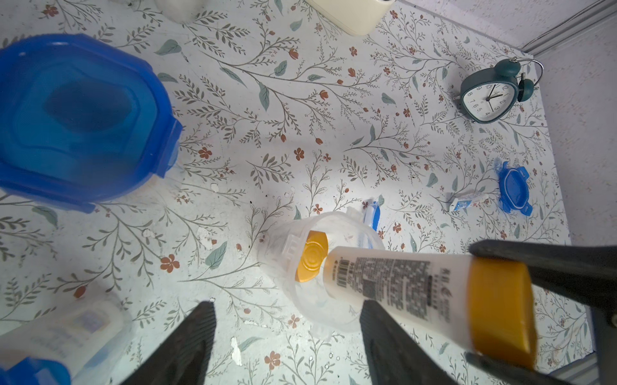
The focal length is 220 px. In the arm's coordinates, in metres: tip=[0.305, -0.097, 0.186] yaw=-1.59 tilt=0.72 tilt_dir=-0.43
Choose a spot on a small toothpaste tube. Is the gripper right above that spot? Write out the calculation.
Small toothpaste tube: at (461, 202)
Going straight down, the gripper lands at: (244, 261)
Offset right in the image ≈ 0.369 m
Offset up in the image ≈ 0.080 m
Image right, in the arm's axes = (cos(yaw), sin(yaw)) = (cos(-1.59), sin(-1.59)) = (-0.019, -1.000)
Image up, in the arm's axes = (-sin(yaw), cos(yaw)) = (1.000, -0.019)
Move = offset right × image right + offset up × image up = 0.369 × (-0.019, -1.000) + 0.080 × (1.000, -0.019) = (0.073, -0.371) m
Goal = tip + move = (0.305, -0.097) + (0.073, -0.371) = (0.378, -0.468) m
Length of the move = √(0.073² + (-0.371)²) = 0.378 m
Lined up (within 0.02 m)? 0.378 ≥ 0.02, so no
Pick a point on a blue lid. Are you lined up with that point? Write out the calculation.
Blue lid: at (82, 94)
Going straight down, the gripper lands at: (244, 261)
Offset right in the image ≈ -0.110 m
Offset up in the image ≈ 0.107 m
Image right, in the arm's axes = (cos(yaw), sin(yaw)) = (cos(-1.59), sin(-1.59)) = (-0.019, -1.000)
Image up, in the arm's axes = (-sin(yaw), cos(yaw)) = (1.000, -0.019)
Move = offset right × image right + offset up × image up = -0.110 × (-0.019, -1.000) + 0.107 × (1.000, -0.019) = (0.109, 0.108) m
Goal = tip + move = (0.305, -0.097) + (0.109, 0.108) = (0.414, 0.011) m
Length of the move = √(0.109² + 0.108²) = 0.153 m
Lined up (within 0.02 m)? 0.153 ≥ 0.02, so no
